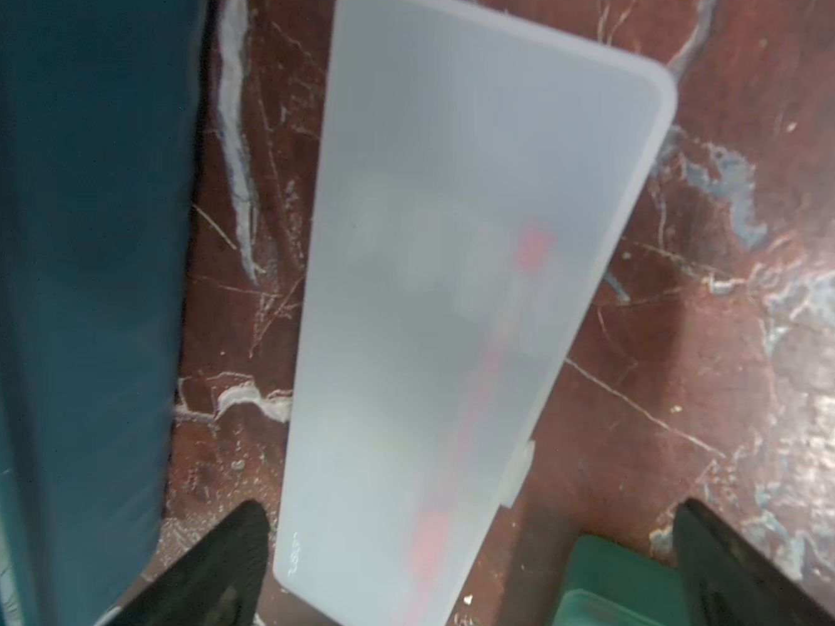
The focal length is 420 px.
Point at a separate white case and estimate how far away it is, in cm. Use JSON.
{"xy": [497, 126], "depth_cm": 10.6}
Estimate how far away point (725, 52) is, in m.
0.086
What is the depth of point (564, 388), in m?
0.124
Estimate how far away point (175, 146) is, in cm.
12.3
